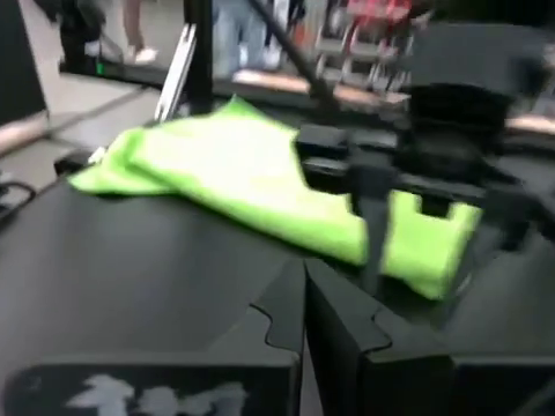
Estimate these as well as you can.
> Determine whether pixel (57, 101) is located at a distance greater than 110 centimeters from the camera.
Yes
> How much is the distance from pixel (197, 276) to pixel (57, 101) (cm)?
~290.1 centimeters
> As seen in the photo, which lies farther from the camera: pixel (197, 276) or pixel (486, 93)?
Pixel (197, 276)
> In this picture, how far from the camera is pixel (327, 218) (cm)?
~33.3 centimeters
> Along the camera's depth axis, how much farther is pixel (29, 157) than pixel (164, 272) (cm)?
~169.1 centimeters
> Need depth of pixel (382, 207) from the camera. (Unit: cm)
~21.2 centimeters
